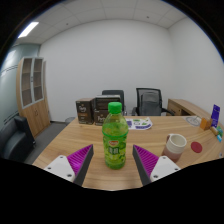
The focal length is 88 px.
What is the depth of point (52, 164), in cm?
6.4
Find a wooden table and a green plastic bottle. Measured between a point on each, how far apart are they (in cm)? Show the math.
Wooden table: at (70, 140), depth ≈ 40.0 cm
Green plastic bottle: at (114, 135), depth ≈ 18.6 cm
Offset across the image ≈ 24.4 cm
Depth offset = 40.0 − 18.6 = 21.4 cm
Straight-line distance = √(offset across the image² + depth offset²) = √(24.4² + 21.4²) = 32.5 cm
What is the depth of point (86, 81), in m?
1.621
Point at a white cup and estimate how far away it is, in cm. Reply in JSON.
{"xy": [176, 147], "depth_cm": 18.8}
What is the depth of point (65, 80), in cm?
166.6
